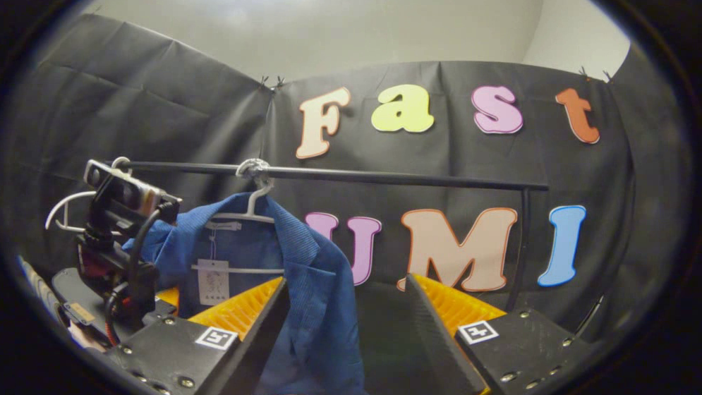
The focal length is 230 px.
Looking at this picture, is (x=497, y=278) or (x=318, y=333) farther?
(x=497, y=278)

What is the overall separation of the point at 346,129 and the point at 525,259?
76.6cm

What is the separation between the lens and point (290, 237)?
32.4cm

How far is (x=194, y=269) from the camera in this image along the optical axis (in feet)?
0.737

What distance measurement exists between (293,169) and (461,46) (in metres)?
1.025

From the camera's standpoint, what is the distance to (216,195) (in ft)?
2.572

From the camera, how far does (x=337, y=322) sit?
1.210ft

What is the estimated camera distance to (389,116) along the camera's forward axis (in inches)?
30.44

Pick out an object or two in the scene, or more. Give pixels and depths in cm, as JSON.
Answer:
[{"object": "rail", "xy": [384, 175], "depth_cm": 31.2}]

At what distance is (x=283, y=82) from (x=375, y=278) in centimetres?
123.0

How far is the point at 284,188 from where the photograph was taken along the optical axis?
0.930 meters

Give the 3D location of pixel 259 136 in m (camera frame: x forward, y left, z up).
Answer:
(0.994, 0.449, 0.335)

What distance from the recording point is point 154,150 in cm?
54.7

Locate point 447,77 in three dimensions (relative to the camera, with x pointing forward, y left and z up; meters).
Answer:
(0.715, -0.394, 0.534)

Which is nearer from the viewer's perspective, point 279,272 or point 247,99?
point 279,272

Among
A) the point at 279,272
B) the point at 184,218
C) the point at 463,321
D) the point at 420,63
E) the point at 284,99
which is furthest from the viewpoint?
the point at 284,99

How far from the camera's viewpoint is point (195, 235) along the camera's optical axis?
22.7 cm

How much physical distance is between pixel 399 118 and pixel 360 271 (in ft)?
2.066
